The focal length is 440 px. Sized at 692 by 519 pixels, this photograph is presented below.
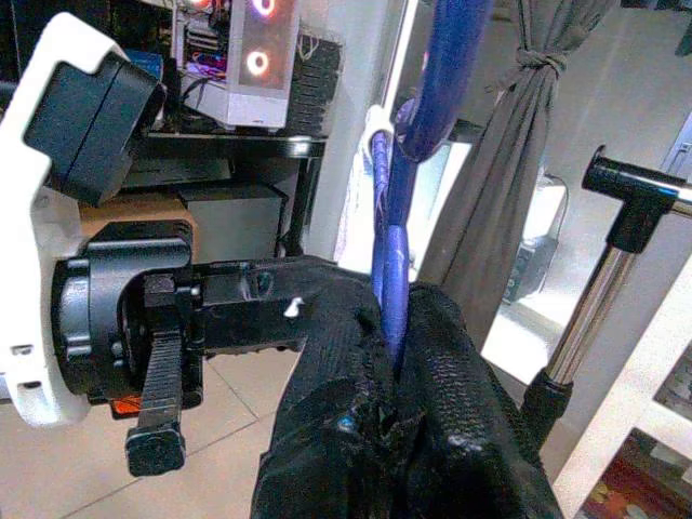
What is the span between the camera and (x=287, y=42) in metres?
1.14

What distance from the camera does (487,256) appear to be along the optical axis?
1.12m

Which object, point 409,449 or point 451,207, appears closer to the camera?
point 409,449

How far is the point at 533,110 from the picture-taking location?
104.2cm

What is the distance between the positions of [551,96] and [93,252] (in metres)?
1.12

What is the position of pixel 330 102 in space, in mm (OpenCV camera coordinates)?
(-50, -470, 1321)

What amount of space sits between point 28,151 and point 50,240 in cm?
2.4

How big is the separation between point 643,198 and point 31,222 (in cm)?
33.5

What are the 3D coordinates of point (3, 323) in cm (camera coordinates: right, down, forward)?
(-8.9, 1.7, 11.2)

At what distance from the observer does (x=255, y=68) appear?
1.12m

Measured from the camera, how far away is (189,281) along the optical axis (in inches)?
5.16

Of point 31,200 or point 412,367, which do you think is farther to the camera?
point 31,200

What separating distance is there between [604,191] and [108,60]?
31.4cm

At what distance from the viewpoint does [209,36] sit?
4.029 feet

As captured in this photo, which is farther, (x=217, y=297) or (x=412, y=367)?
(x=217, y=297)

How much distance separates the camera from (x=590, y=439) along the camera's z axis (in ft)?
2.90

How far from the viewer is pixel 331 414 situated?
0.06 metres
